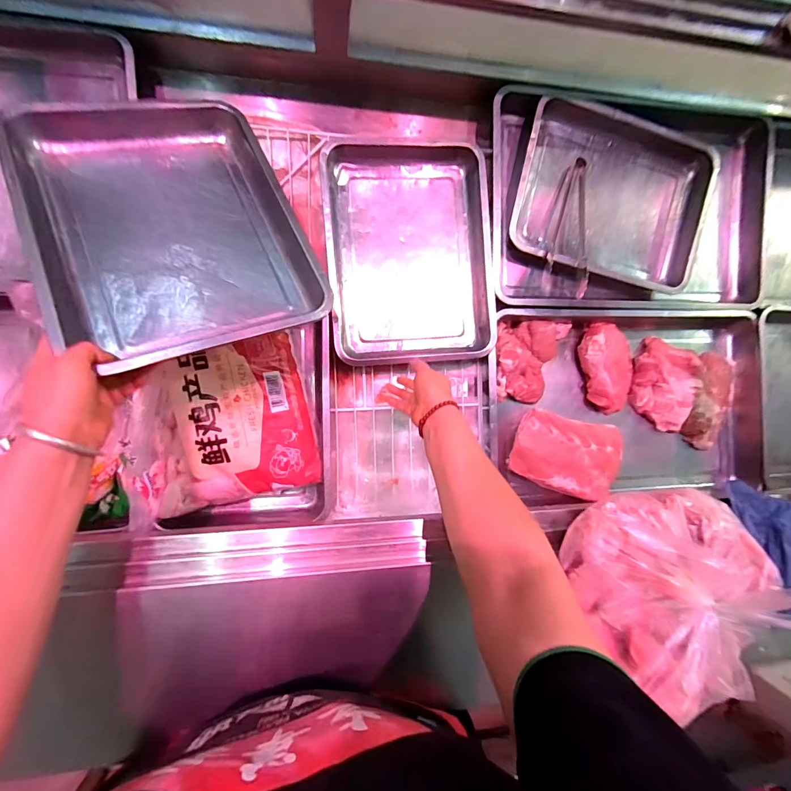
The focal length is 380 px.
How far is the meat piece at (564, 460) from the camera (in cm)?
74.2
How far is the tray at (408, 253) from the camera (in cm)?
68.9
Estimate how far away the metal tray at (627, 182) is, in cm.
73.4
